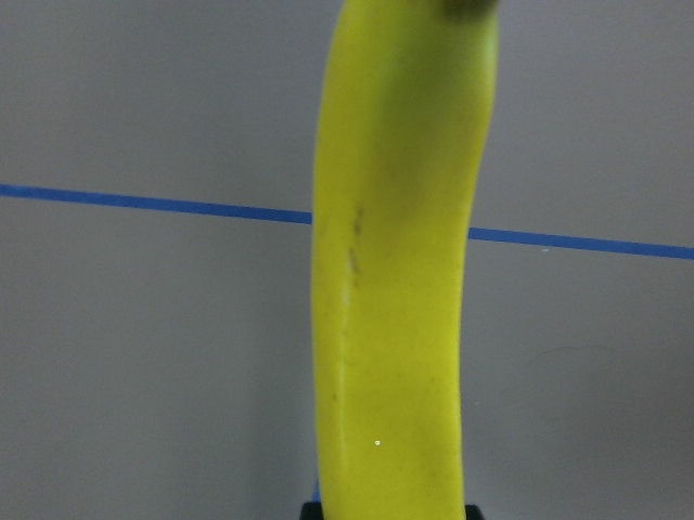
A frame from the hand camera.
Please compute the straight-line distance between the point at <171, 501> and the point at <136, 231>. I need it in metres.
0.25
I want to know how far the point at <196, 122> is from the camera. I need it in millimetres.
415
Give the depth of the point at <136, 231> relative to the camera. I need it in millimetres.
427
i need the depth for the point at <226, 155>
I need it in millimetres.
419
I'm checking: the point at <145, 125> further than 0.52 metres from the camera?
No.
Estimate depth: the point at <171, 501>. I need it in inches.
18
